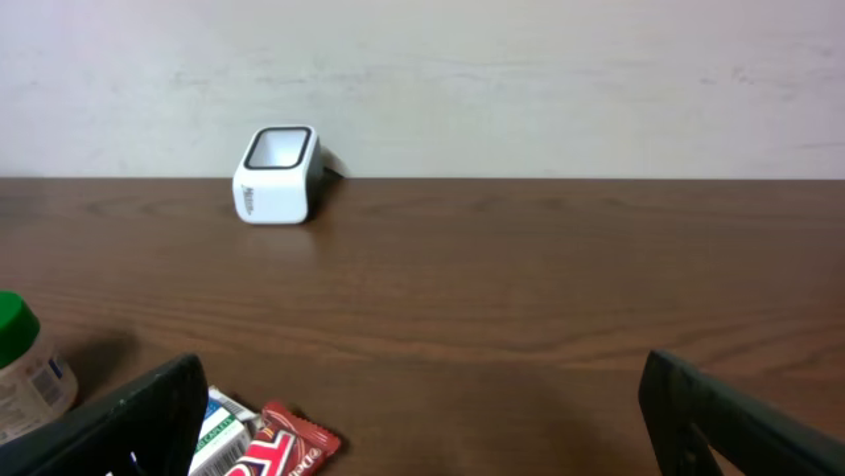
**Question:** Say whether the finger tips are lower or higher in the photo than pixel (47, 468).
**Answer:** higher

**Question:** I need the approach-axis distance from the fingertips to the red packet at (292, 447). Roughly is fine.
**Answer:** 0.09 metres

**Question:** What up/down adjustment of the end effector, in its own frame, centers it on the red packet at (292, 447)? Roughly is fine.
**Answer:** down: 0.13 metres

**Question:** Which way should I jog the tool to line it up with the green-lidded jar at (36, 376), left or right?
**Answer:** left

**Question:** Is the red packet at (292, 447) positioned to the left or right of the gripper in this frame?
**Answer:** left

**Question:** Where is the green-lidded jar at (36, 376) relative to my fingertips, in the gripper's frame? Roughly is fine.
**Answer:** left: 0.24 metres, down: 0.12 metres, forward: 0.13 metres

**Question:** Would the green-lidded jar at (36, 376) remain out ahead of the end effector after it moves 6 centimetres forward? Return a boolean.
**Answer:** true

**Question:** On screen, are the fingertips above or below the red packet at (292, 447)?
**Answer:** above

